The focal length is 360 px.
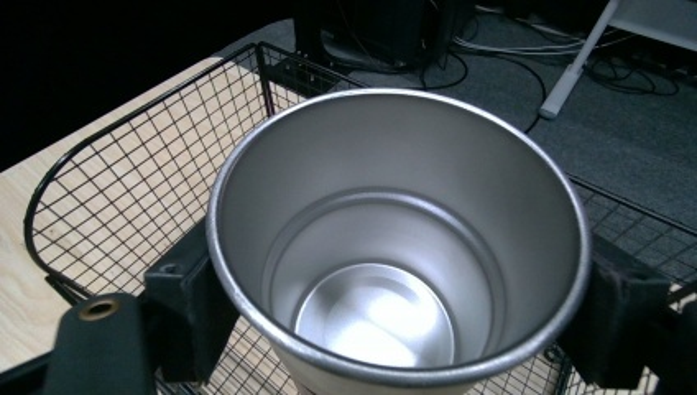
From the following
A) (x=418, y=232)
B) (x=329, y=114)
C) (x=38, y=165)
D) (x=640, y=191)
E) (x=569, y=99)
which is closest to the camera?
(x=329, y=114)

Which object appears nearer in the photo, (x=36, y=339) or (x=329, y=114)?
(x=329, y=114)

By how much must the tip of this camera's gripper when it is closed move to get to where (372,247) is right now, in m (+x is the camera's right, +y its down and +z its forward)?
(0.000, 0.008, 0.009)

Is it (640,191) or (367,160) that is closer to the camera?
(367,160)

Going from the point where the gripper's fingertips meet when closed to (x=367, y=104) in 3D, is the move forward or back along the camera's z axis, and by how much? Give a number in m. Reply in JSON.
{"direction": "back", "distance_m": 0.023}

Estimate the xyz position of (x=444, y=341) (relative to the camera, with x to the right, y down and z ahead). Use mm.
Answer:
(29, 43, 106)

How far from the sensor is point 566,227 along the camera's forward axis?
0.228 feet

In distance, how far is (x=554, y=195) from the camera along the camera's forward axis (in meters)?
0.072

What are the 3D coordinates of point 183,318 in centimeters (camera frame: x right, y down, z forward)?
(-2.9, 2.1, 6.4)

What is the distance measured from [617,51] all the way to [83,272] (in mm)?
2065

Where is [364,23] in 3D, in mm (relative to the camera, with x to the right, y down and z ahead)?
(70, -715, 1455)

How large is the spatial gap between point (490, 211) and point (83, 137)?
504 millimetres

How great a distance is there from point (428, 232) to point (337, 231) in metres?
0.028

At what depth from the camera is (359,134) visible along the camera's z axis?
0.094 metres

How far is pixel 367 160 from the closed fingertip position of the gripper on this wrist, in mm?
23

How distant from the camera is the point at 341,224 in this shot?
0.371 ft

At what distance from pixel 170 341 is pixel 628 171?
152.0cm

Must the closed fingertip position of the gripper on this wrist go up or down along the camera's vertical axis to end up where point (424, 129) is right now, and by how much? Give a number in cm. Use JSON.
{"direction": "up", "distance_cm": 2.6}

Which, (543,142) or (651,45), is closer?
(543,142)

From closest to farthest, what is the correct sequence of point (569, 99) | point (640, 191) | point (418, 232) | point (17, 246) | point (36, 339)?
point (418, 232), point (36, 339), point (17, 246), point (640, 191), point (569, 99)

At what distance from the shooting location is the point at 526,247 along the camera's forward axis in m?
0.082

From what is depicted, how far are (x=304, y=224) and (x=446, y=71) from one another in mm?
1581

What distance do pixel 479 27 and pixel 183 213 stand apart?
1805mm

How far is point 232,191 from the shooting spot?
7.4cm

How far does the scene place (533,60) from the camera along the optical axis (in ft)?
5.203

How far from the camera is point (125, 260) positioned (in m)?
0.337

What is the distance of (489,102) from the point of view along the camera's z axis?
4.603 feet
